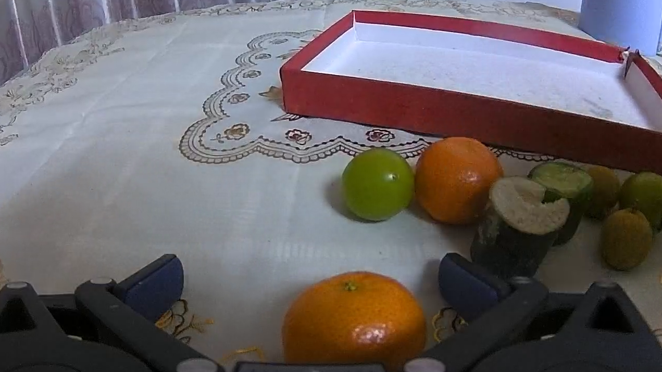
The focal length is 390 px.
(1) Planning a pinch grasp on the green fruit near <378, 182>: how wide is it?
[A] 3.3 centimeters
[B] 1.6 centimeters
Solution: A
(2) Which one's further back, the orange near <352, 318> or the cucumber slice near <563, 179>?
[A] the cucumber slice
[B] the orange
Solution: A
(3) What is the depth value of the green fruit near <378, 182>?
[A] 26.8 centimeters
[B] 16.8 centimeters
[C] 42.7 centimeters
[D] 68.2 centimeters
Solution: B
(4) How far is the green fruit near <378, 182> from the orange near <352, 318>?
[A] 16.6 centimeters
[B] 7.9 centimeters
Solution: B
